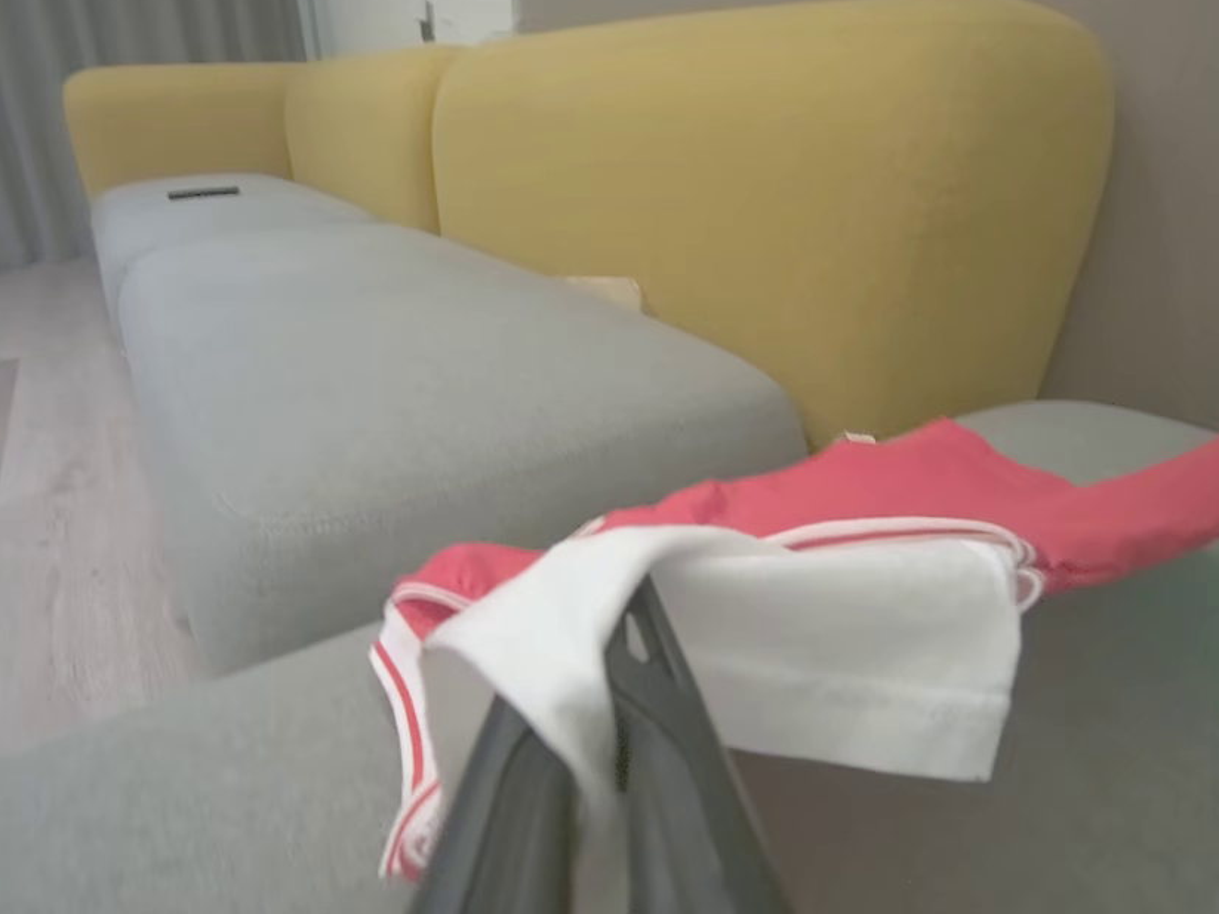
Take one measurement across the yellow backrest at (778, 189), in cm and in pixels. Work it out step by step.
Real size ≈ 44.1 cm
Endpoints: (760, 9), (801, 413)
Size in pixels = √((801 - 760)² + (413 - 9)²) = 406 px
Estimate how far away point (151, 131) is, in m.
2.18
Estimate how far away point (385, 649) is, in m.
0.31
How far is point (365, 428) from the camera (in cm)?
56.7
